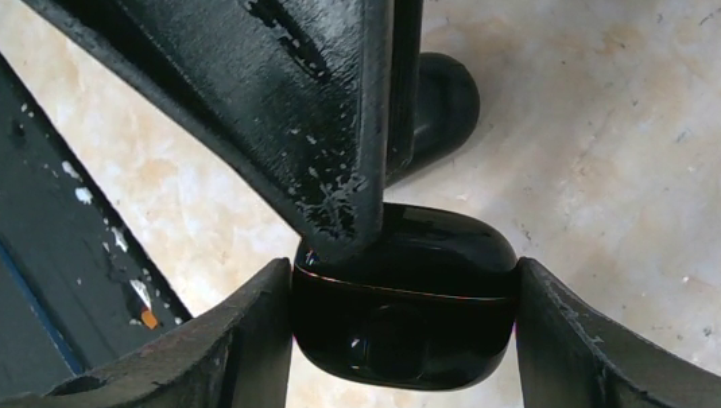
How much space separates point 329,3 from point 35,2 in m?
0.043

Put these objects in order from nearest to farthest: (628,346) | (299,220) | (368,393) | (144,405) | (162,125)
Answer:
(144,405)
(628,346)
(299,220)
(368,393)
(162,125)

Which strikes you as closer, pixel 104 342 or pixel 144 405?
pixel 144 405

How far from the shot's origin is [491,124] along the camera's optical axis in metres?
0.217

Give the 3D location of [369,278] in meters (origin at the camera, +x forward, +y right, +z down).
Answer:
(0.129, 0.002, 0.016)

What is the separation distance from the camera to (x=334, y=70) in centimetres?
9.5

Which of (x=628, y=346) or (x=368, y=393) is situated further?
(x=368, y=393)

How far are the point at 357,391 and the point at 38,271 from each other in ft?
0.603

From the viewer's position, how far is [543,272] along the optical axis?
13.0 cm

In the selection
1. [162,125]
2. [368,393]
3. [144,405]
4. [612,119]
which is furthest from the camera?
[162,125]

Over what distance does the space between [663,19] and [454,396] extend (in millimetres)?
157

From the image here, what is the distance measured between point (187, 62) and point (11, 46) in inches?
11.39

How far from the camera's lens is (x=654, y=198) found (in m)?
0.191

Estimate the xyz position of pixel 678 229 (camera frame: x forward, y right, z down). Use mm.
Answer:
(188, 108, 9)

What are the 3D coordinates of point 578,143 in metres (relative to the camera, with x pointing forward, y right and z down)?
(0.203, 0.079, -0.022)

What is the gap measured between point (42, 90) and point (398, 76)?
0.251 meters

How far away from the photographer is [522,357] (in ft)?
0.427

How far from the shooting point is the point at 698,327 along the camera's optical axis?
0.185 metres

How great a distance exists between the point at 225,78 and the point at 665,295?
164 millimetres

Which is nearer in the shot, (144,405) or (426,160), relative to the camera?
(144,405)

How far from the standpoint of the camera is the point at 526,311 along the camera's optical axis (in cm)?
12.5

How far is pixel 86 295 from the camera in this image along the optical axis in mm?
302

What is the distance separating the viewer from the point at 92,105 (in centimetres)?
30.7
